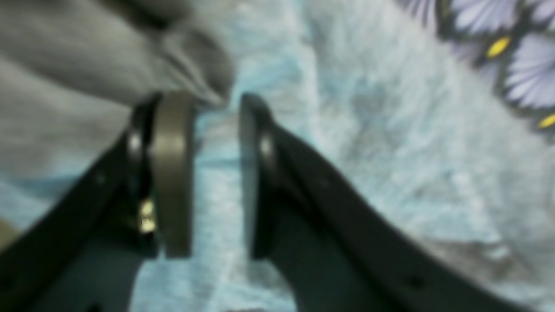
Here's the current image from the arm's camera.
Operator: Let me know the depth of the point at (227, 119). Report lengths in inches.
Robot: 4.8 in
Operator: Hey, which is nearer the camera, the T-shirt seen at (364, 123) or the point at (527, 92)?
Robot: the T-shirt seen at (364, 123)
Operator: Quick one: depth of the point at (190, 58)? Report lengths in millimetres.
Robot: 114 mm
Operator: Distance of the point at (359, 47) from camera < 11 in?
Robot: yes
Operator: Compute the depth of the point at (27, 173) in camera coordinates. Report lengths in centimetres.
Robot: 11.5 cm
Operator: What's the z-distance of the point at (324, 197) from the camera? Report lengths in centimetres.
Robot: 7.8 cm
